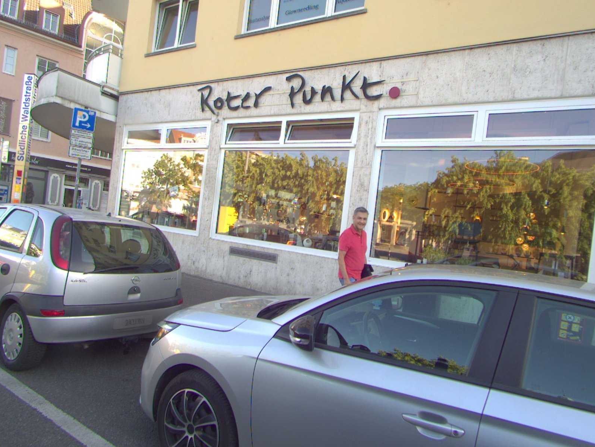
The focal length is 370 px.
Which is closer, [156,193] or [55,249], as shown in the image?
[55,249]

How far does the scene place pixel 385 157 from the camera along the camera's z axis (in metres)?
6.80

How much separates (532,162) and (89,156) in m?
8.36

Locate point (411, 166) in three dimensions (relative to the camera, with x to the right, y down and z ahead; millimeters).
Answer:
(3574, -1701, 11507)

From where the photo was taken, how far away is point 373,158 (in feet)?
21.1

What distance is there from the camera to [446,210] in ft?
61.0

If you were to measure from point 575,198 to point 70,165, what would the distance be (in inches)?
1065

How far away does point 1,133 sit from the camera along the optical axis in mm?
22334

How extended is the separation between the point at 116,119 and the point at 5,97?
1802cm

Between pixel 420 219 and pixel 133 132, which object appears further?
pixel 420 219

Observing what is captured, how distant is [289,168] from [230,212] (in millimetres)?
8665

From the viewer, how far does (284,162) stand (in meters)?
15.6

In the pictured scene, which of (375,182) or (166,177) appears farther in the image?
(166,177)

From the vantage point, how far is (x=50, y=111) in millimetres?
9951

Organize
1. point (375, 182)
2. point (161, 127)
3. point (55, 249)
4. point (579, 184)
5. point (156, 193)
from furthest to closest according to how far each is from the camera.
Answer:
point (156, 193) → point (161, 127) → point (579, 184) → point (375, 182) → point (55, 249)

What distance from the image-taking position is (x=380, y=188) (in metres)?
6.63

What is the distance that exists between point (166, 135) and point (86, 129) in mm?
1967

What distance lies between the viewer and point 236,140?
864 centimetres

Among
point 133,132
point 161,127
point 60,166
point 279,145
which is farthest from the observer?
point 60,166

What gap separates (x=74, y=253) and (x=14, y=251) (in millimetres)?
974

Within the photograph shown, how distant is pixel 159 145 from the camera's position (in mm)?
11170

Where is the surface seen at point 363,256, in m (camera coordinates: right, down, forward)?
(0.84, 0.40, 4.65)

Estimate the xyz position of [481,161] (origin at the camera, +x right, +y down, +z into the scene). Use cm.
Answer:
(322, -105, 648)
